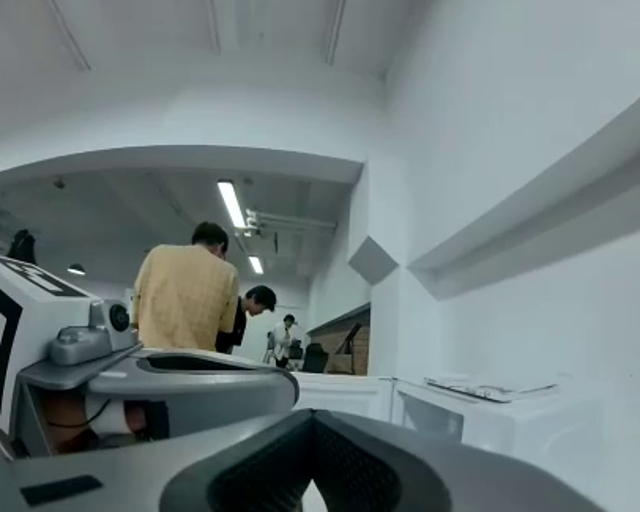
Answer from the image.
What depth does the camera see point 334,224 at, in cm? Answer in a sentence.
Point 334,224 lies at roughly 365.0 centimetres from the camera.

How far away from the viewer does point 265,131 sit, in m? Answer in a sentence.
Along the camera's viewing axis, point 265,131 is 1.406 metres out.

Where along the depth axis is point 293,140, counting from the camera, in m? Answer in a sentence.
Measured from the camera, point 293,140 is 1.405 metres away.

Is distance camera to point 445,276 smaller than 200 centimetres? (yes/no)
yes

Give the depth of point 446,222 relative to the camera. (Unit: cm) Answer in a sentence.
Measured from the camera, point 446,222 is 81.3 centimetres away.

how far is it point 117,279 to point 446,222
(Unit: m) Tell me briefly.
Straight-line distance, point 117,279 to point 446,222: 6.745 metres.

